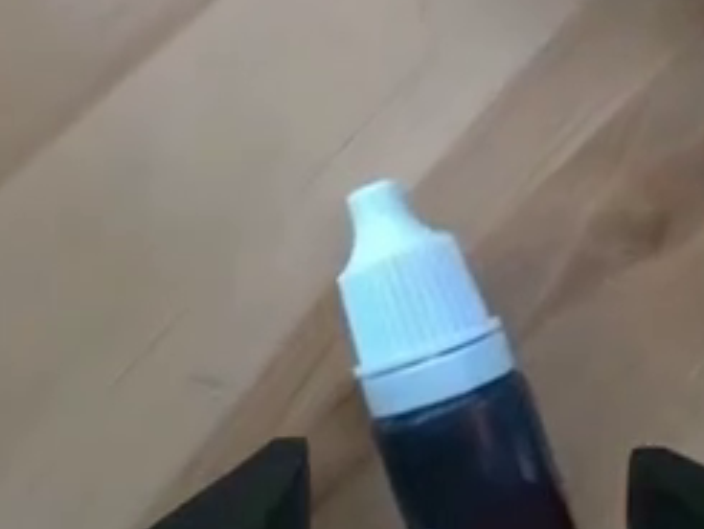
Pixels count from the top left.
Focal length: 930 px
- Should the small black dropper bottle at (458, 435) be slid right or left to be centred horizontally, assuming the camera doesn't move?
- Left
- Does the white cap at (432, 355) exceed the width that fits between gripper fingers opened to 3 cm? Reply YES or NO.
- NO
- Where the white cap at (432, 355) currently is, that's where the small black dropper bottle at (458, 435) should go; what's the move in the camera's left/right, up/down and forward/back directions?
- Left 0.3 cm, then up 0.9 cm, then back 0.0 cm
